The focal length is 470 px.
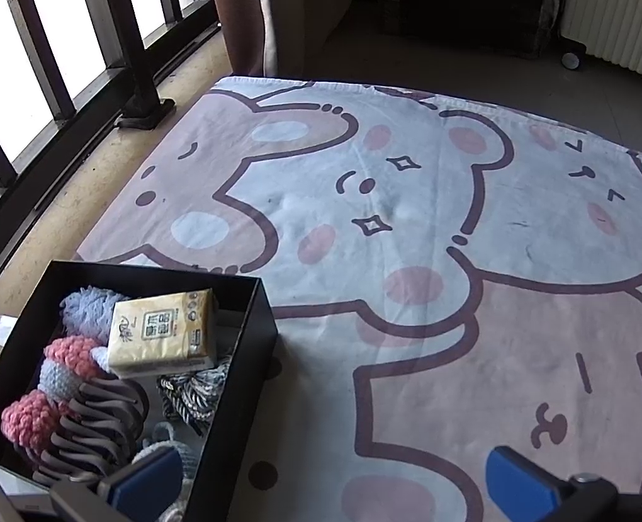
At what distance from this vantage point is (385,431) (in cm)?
30.0

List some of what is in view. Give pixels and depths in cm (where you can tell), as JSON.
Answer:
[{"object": "black open box", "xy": [248, 395], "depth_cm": 29.9}, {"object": "cartoon-bear blanket", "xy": [454, 225], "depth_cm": 42.2}, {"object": "striped cord", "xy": [193, 393]}, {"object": "tissue pack", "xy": [162, 332], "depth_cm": 29.4}]

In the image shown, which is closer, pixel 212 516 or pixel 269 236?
pixel 212 516

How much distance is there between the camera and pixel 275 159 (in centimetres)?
50.3

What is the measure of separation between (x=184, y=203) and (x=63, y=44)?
328mm

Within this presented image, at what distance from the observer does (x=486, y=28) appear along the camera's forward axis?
3.253 feet

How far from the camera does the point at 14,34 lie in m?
0.42

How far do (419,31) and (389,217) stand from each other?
2.737 feet

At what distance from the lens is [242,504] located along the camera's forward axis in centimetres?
27.4

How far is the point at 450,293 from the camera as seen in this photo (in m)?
0.37

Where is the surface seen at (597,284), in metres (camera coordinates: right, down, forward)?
(0.250, 0.013, 0.372)

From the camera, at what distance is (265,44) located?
0.62 metres

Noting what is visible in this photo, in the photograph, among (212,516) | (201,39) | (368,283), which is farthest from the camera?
(201,39)

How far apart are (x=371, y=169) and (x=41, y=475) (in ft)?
1.32

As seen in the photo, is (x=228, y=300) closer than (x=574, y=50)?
Yes

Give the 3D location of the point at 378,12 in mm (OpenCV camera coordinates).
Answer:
(145, -673, 1128)

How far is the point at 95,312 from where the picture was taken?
335mm

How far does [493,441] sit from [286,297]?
19.6 centimetres
